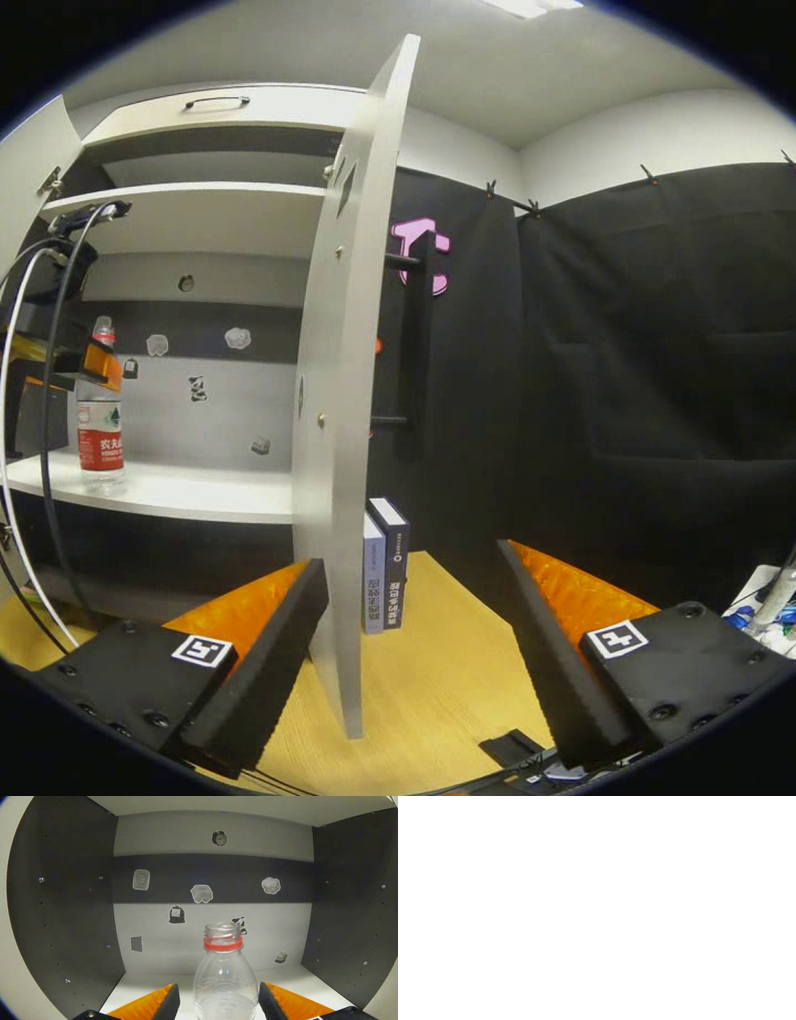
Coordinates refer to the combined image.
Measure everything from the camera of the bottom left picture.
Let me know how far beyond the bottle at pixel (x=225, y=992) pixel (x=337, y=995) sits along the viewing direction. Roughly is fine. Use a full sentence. Depth-wise, pixel (x=337, y=995) exceeds the bottle at pixel (x=225, y=992) by 10 centimeters.
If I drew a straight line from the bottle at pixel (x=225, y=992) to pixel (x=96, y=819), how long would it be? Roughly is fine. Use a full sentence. Going straight from the bottle at pixel (x=225, y=992) to pixel (x=96, y=819) covers 36 centimeters.
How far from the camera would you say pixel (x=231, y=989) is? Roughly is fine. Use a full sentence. Judging by eye, pixel (x=231, y=989) is 12 centimeters from the camera.
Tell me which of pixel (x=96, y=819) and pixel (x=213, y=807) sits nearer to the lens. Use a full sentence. In the comparison between pixel (x=96, y=819) and pixel (x=213, y=807), the closer to the camera is pixel (x=96, y=819).
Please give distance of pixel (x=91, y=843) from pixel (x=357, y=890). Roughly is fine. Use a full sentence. Measured point to point, pixel (x=91, y=843) and pixel (x=357, y=890) are 50 centimeters apart.
